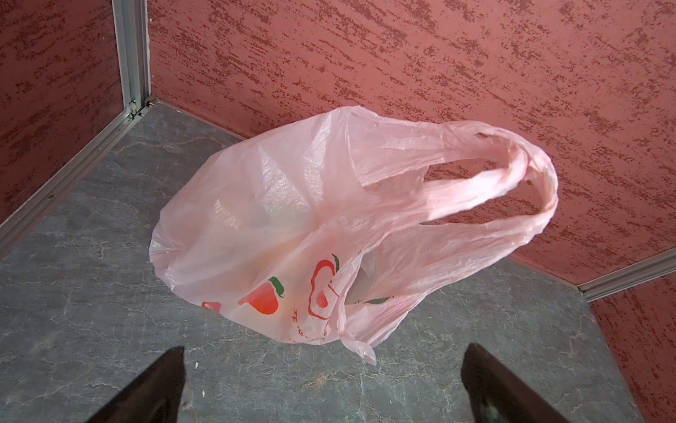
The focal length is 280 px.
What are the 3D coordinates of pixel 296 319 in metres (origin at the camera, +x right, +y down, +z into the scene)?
(-0.045, 0.107, 0.304)

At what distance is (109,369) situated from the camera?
0.287 m

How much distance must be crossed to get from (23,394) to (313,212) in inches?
12.30

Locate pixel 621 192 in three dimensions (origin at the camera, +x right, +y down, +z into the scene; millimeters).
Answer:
(555, -37, 579)

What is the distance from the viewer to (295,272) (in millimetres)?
295

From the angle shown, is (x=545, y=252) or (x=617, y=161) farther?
(x=545, y=252)

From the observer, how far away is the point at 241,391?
1.087 feet

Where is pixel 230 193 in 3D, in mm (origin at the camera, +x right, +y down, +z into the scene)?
(-104, -17, 266)

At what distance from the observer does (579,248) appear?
0.715 m

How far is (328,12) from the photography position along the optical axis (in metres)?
0.399

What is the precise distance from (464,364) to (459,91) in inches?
18.07

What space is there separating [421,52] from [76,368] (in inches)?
22.13

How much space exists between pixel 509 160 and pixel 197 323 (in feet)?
1.198

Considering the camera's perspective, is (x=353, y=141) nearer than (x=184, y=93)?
Yes

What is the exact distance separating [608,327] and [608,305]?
5.3cm

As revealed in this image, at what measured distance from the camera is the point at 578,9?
370 mm

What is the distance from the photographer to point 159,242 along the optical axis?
0.344 meters

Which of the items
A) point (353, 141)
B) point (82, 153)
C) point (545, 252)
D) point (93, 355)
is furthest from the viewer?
point (545, 252)

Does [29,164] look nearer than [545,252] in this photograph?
Yes

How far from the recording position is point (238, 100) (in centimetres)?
51.6

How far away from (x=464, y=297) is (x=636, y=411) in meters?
0.429

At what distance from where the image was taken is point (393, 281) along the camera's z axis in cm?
28.8

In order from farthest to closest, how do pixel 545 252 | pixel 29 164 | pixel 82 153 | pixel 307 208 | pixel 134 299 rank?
pixel 545 252 → pixel 82 153 → pixel 29 164 → pixel 134 299 → pixel 307 208
